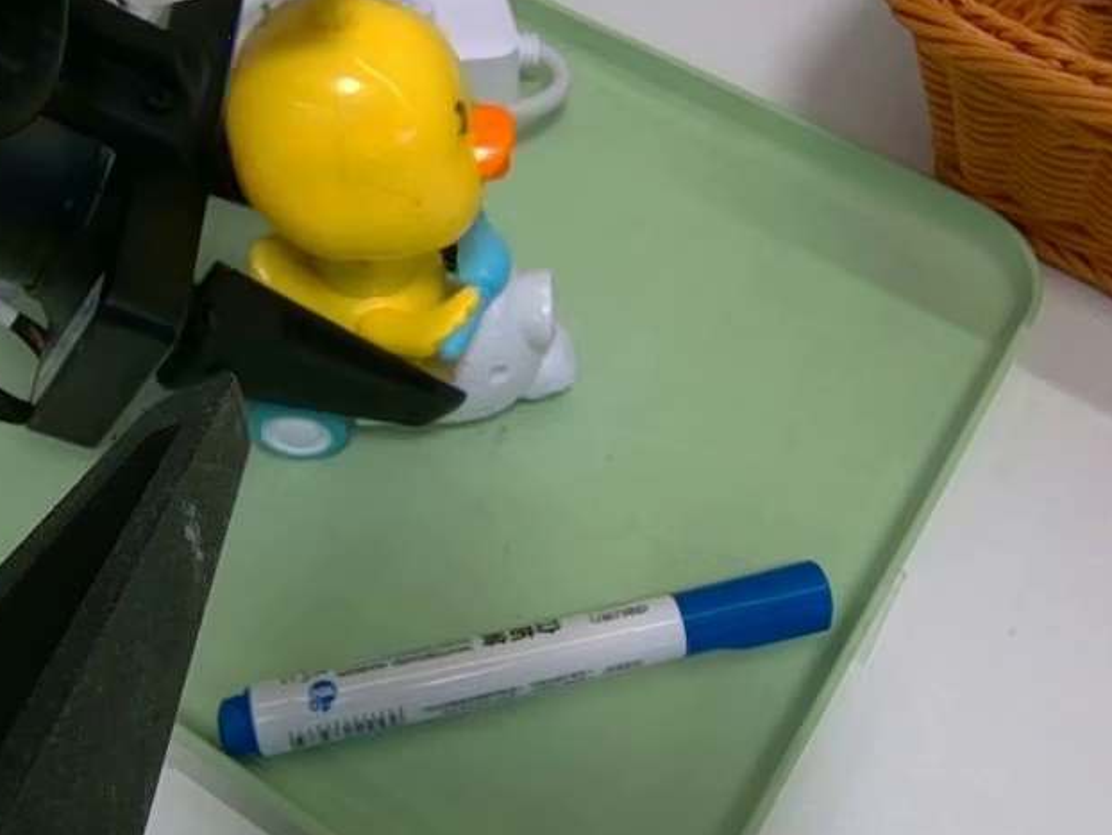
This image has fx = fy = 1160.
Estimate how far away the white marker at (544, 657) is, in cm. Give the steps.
Real span ≈ 14.5 cm
Endpoints: (219, 730), (831, 593)
Span in pixels = √((831 − 219)² + (730 − 593)²) = 627 px
Distance from the camera = focal length × real span ÷ span in pixels = 1160 × 14.5 ÷ 627 = 26.8 cm
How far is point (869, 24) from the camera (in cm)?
43.4
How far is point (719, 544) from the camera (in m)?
0.304
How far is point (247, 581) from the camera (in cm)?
28.9
